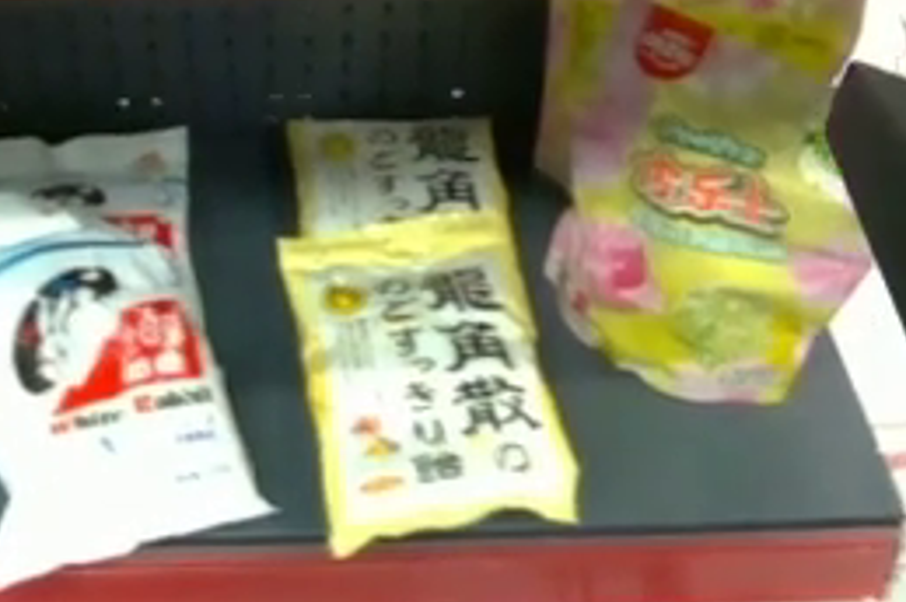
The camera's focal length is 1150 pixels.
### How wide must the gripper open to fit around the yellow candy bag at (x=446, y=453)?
I'd estimate 4.5 in.

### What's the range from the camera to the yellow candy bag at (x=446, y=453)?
That's 21.7 in.

